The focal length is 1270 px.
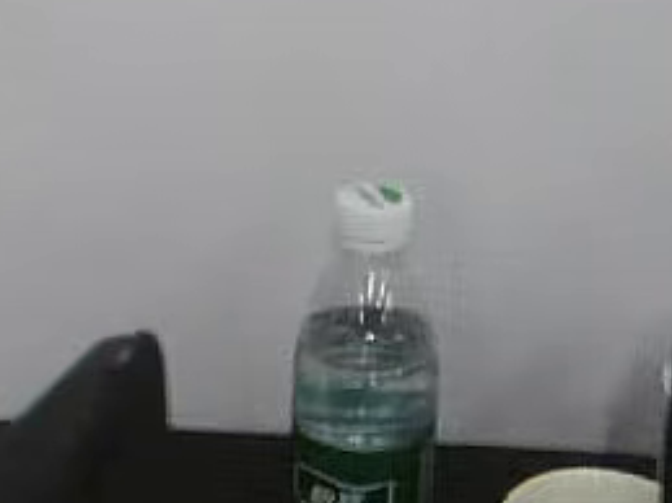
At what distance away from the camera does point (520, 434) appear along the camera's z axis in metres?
0.658

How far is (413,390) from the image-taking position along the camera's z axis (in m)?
0.512

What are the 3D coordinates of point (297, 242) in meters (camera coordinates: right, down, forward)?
(-0.019, -0.005, 0.632)

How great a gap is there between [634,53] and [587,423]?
0.627 ft

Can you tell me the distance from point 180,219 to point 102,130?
0.057 meters

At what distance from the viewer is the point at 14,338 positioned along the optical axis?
0.666m

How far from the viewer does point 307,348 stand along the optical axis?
0.516 metres

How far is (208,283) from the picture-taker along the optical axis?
2.115 ft

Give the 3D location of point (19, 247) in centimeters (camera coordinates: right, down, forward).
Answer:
(-15.7, -0.3, 64.7)

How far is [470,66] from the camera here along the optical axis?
23.22 inches

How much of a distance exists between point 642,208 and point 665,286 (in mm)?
42

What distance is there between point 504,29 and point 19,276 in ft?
0.890

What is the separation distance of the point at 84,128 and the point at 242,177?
8.0 centimetres

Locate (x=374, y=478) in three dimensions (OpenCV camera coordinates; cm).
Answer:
(1.5, 8.7, 51.3)

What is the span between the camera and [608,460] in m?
0.649

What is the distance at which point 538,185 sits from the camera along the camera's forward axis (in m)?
0.609

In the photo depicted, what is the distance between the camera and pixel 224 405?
66.9 cm

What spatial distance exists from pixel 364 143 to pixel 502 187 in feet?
0.228
